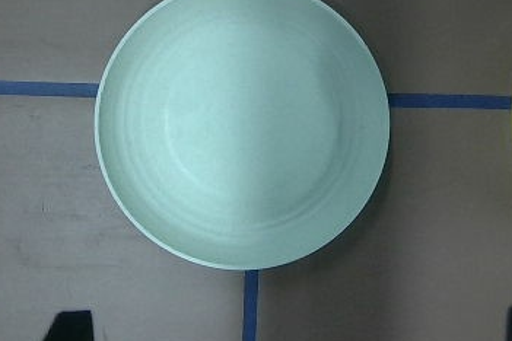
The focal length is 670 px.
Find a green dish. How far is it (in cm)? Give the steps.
Position in the image: (241, 124)
Edges: (95, 123), (388, 123)
Size in pixels = 388 - 95 = 293 px
True size: about 20.1 cm
Depth = focal length * true size / size in pixels = 670 * 20.1 / 293 = 46.0 cm
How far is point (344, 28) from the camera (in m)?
0.46
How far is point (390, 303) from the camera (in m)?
0.50
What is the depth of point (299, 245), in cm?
47.9
